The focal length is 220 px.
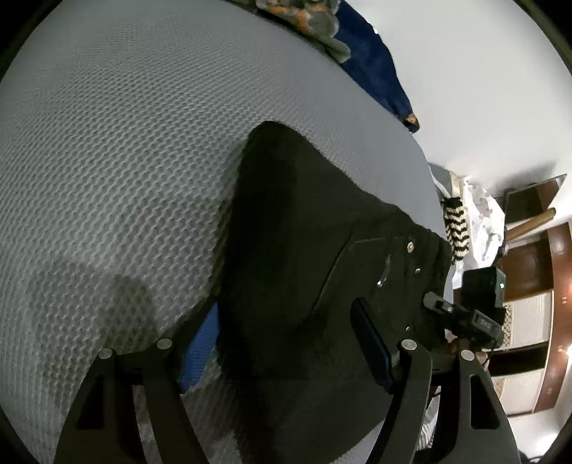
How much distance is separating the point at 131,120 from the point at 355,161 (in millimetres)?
255

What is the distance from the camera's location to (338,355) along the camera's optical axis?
0.461 ft

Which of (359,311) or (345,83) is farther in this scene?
(345,83)

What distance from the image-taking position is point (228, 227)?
136 millimetres

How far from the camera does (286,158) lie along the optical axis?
0.14m

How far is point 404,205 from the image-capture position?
0.35m

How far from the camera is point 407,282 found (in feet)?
0.73

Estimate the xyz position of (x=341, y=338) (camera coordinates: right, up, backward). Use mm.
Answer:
(40, -69, -144)

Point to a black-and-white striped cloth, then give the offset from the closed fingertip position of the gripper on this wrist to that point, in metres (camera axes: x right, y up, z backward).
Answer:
[455,228], offset (0.692, 0.091, -0.567)

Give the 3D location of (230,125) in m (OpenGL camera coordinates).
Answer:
(-0.044, 0.093, -0.154)

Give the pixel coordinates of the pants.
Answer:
[314,271]

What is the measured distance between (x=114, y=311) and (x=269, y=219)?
0.10 m

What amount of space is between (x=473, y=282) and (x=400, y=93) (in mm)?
500

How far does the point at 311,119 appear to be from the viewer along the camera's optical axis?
0.23 metres

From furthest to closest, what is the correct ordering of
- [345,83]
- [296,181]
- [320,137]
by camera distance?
[345,83]
[320,137]
[296,181]

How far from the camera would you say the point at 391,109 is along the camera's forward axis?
1.506 ft

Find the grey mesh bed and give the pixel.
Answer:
(117,149)

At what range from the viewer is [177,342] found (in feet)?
0.24

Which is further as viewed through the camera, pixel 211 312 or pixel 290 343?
pixel 290 343

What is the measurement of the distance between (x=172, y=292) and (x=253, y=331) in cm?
5.0
